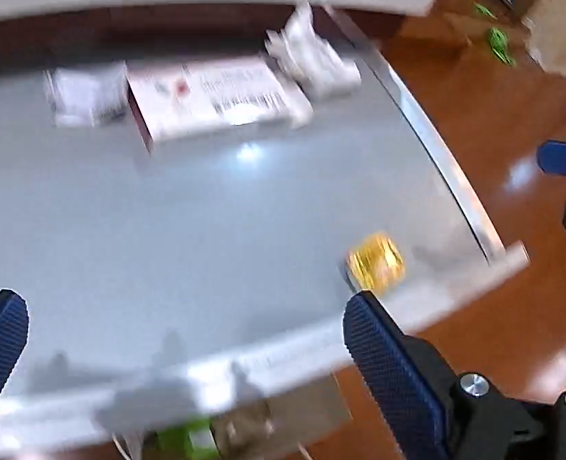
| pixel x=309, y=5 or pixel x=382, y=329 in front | pixel x=382, y=329 |
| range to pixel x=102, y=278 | 24 centimeters |
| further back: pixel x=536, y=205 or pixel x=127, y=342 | pixel x=536, y=205 |
